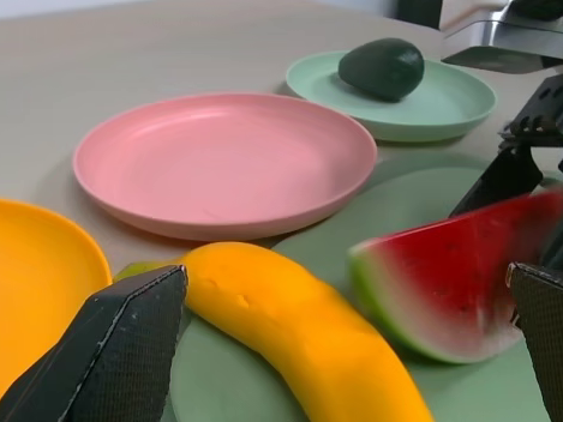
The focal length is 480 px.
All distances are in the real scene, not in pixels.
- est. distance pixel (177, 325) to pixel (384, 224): 19.6cm
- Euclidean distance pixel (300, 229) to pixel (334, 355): 12.0cm
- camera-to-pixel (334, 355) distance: 15.7cm
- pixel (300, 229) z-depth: 27.0cm
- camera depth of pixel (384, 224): 27.5cm
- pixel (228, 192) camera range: 30.1cm
